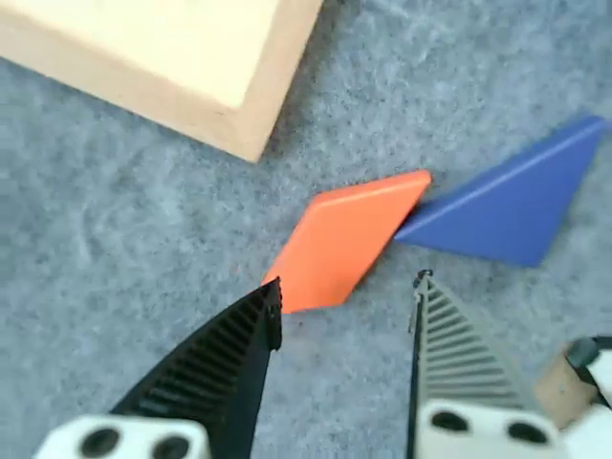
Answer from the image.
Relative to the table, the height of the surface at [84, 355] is 0 millimeters.
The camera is 126 millimeters above the table.
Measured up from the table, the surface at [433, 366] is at 56 millimeters.
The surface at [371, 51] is 0 millimeters above the table.
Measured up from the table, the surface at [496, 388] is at 63 millimeters.
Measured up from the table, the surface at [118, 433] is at 75 millimeters.
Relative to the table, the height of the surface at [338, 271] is 20 millimeters.
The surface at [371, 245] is 20 millimeters above the table.
